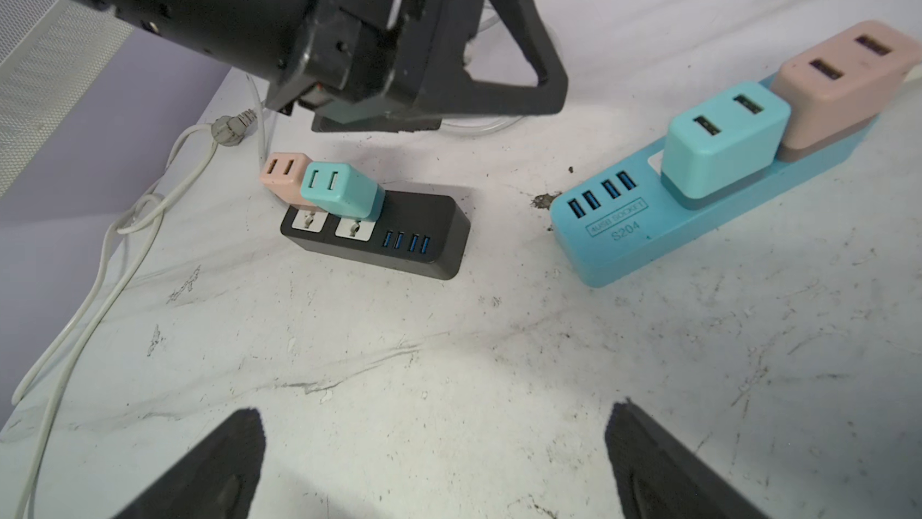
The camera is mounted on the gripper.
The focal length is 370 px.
- claw tip to the pink plug at x=280, y=168 distance: 22.9 centimetres
- claw tip to the teal plug at x=340, y=189 distance: 17.2 centimetres
